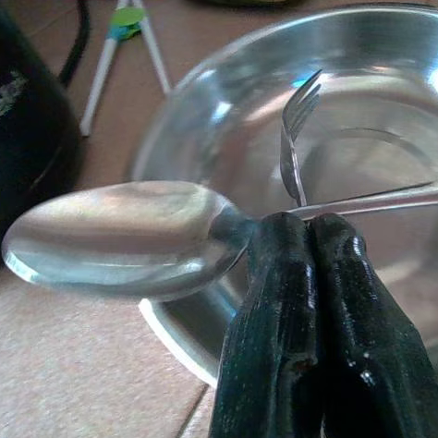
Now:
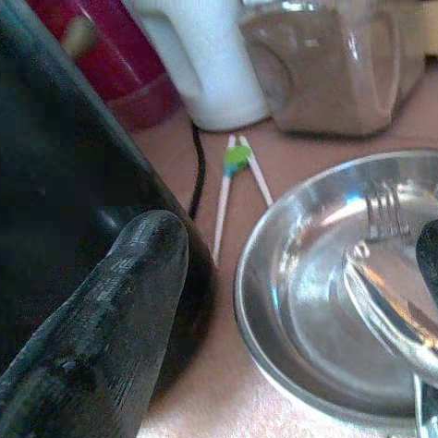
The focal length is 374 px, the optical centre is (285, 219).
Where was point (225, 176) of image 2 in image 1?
[110, 40]
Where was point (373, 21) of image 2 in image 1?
out of view
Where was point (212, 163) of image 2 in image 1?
[97, 27]
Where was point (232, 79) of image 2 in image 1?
out of view
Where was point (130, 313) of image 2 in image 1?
on the gripper
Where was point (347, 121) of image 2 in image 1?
out of view
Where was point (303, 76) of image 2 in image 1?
out of view
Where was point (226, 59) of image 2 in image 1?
out of view
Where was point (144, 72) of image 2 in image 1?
out of view
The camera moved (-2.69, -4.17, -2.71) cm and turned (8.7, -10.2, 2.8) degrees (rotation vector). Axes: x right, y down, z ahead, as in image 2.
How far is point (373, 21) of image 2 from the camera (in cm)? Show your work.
In image 1: out of view, so can't triangulate
Estimated depth ≈ 24.3 cm
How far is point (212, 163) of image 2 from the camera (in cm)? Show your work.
In image 1: (97, 27)
Lens distortion: small
Without the rotation = (97, 27) rotated by (-8.7, 10.2, -2.8) degrees = (176, 111)
Shift in y = 111 − 163 = -52 px
Pixels from centre = 111 − 219 = -108 px
Depth = (focal length × move down − pixels from centre × move ahead) / shift = (374 × (-4.17) − (-108) × (-2.71)) / (-52) = (-1559.58 − 292.68) / (-52) = -1852.26 / (-52) = 35.6 cm
